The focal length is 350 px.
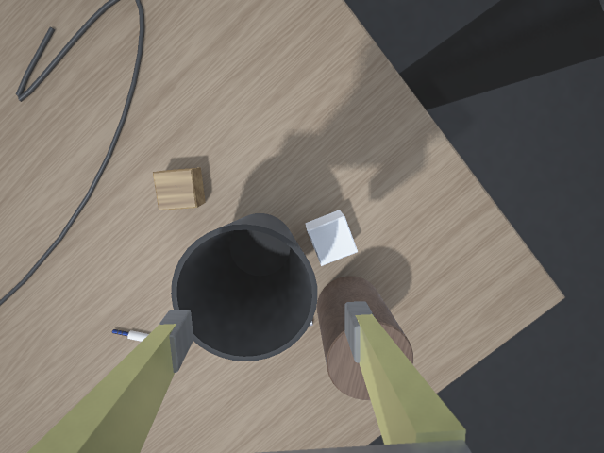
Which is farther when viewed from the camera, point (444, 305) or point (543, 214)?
point (543, 214)

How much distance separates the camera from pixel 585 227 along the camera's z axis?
110.1cm

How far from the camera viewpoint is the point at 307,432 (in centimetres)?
32.7

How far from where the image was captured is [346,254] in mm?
263

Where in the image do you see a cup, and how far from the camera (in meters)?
(246, 289), 0.266 meters

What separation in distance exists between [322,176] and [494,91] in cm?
96.7

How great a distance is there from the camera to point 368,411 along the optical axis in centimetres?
32.5

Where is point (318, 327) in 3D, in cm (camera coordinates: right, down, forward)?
(1.4, 8.8, 30.6)

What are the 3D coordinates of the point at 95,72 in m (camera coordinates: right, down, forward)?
(-0.150, -0.113, 0.258)

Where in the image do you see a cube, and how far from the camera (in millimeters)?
[331,237], 260 millimeters

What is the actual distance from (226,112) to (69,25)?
12.3cm

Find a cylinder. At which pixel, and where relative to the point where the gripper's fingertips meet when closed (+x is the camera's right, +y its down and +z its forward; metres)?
[336, 337], offset (0.036, 0.025, 0.059)

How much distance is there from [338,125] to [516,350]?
1241 mm

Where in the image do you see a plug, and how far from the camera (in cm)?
(131, 334), 29.5 cm

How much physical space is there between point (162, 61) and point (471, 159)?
3.261ft

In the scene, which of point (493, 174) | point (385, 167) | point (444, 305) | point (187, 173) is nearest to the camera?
point (187, 173)

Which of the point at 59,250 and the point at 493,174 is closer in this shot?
the point at 59,250

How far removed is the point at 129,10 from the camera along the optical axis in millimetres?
251

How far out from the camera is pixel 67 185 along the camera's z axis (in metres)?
0.274

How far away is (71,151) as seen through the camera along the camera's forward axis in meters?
0.269

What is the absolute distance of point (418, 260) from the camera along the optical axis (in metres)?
0.296
